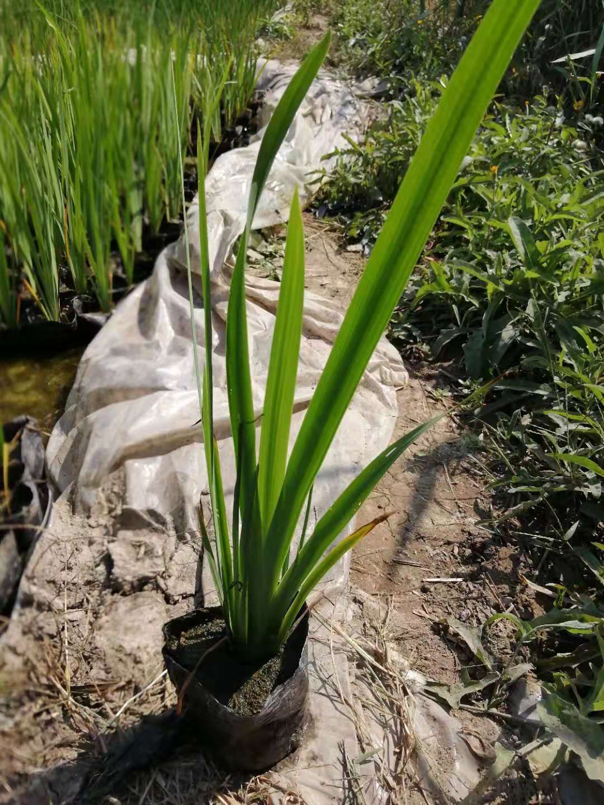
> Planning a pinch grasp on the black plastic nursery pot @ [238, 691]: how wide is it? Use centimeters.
13.1 centimeters
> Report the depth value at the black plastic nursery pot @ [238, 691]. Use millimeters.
648 millimeters
